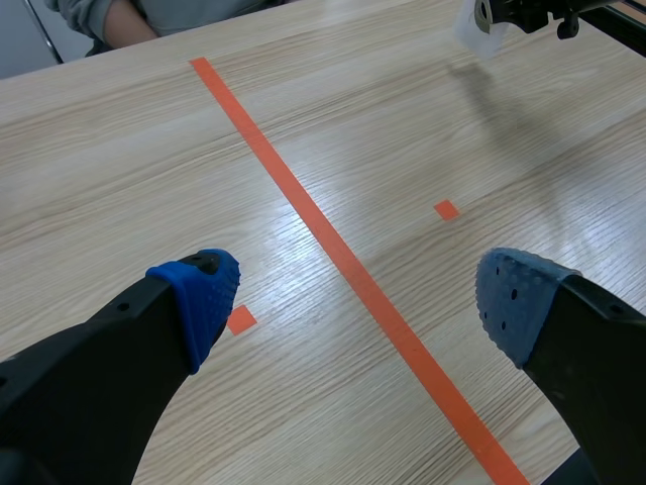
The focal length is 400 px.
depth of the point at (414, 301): 0.329 m
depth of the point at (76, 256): 0.334 m
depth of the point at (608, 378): 0.078 m
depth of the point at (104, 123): 0.413 m
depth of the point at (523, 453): 0.273 m
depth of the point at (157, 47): 0.481 m
